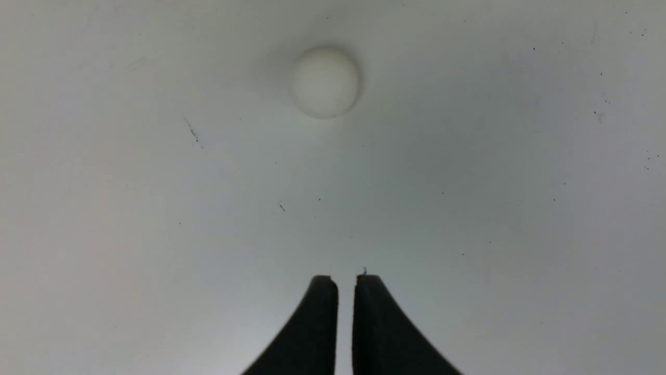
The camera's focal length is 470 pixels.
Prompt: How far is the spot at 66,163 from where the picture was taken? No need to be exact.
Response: From the viewpoint of this photo, the spot at 66,163 is 11 in away.

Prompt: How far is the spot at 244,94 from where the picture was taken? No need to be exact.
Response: From the viewpoint of this photo, the spot at 244,94 is 11 in away.

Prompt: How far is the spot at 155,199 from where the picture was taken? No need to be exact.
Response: From the viewpoint of this photo, the spot at 155,199 is 11 in away.

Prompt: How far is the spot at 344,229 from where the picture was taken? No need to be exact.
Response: From the viewpoint of this photo, the spot at 344,229 is 11 in away.

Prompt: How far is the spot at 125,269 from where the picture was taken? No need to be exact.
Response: From the viewpoint of this photo, the spot at 125,269 is 11 in away.

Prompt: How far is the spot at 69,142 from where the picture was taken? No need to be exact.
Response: From the viewpoint of this photo, the spot at 69,142 is 11 in away.

